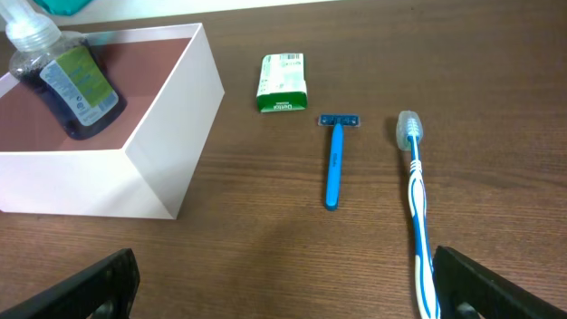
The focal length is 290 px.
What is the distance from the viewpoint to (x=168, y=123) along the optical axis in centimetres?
24.6

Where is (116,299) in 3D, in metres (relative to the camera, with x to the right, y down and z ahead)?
(-0.048, 0.040, 0.083)

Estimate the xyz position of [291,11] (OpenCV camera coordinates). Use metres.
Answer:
(0.014, -0.271, 0.535)

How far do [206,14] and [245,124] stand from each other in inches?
14.12

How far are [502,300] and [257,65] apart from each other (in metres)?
0.404

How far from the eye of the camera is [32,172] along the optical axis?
22.1 centimetres

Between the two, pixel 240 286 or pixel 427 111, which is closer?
pixel 240 286

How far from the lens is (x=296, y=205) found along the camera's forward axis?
259 mm

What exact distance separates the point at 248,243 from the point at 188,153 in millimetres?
108

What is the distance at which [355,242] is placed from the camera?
0.230m

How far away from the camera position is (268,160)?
297 millimetres

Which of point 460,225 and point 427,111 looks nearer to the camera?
point 460,225

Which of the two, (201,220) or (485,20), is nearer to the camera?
(201,220)

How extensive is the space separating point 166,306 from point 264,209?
105 mm

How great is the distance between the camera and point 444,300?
0.268ft

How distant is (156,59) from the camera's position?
1.151ft

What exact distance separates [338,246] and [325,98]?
0.188 meters

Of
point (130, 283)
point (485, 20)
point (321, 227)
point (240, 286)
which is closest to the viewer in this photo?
point (130, 283)

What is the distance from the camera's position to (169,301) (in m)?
0.217

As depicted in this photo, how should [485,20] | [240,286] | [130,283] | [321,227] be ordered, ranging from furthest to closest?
[485,20] → [321,227] → [240,286] → [130,283]

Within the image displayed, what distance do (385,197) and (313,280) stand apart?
0.310ft

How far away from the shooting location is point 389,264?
0.216 metres

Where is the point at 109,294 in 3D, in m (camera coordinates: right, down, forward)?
(-0.048, 0.037, 0.079)
